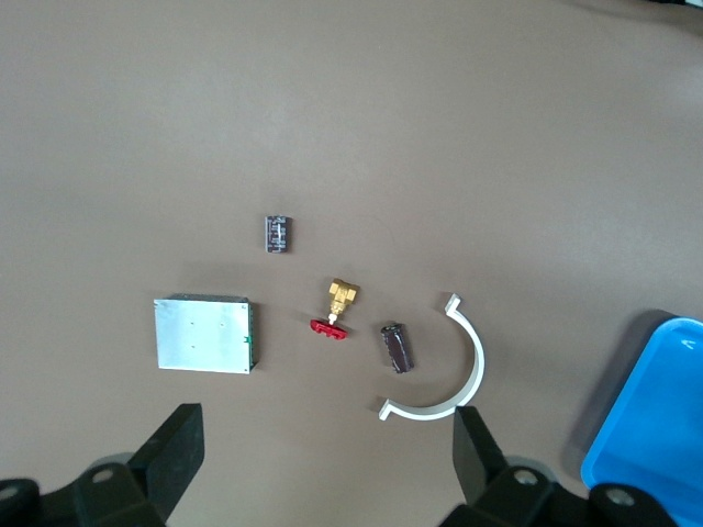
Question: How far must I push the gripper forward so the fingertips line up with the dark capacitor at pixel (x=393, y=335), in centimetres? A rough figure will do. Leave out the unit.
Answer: 40

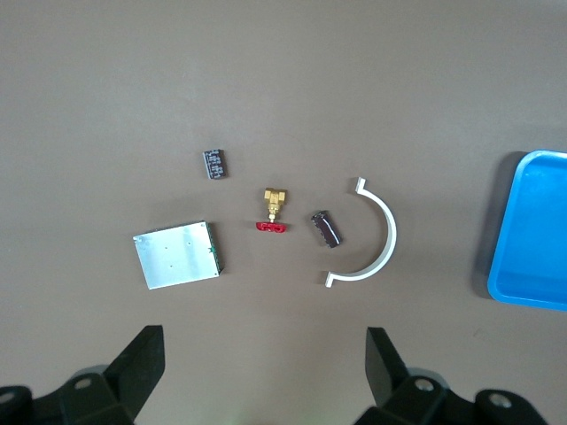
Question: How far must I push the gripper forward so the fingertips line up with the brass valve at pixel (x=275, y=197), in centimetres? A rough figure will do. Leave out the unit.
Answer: 42

